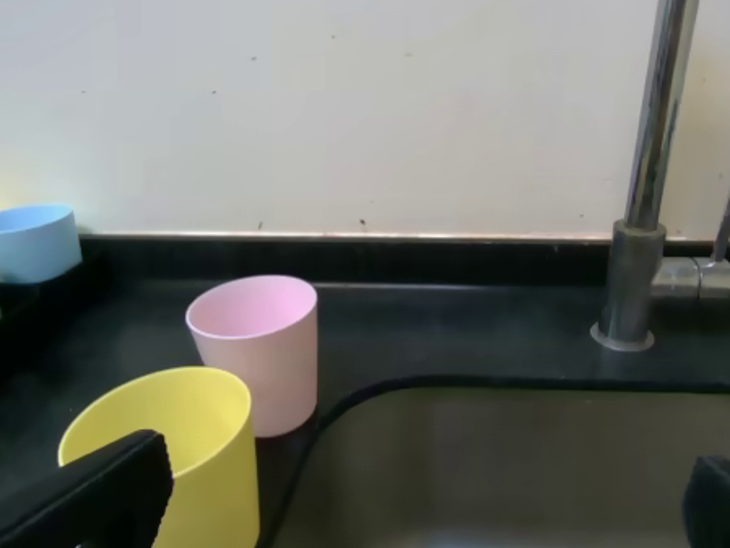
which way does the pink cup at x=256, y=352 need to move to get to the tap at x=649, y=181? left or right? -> right
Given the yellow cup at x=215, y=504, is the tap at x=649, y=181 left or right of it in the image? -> right
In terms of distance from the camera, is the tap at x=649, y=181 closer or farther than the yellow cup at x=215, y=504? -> farther
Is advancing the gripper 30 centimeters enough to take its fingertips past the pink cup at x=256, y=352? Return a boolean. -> true
